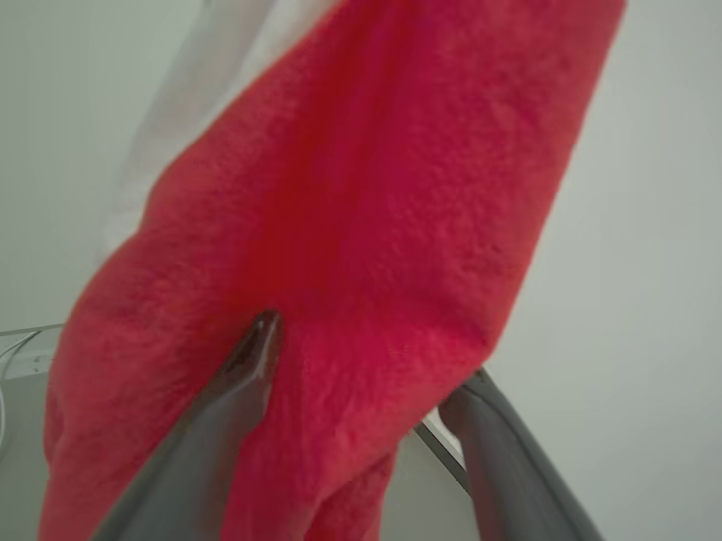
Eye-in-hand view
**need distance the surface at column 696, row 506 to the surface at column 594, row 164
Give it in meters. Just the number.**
0.486

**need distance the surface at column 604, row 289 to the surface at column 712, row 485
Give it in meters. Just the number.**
0.282

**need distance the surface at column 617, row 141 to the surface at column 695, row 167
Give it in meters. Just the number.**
0.103

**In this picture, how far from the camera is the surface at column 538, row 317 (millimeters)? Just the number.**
622

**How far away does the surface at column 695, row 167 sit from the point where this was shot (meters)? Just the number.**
0.444

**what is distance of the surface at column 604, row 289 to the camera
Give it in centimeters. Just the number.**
53.4

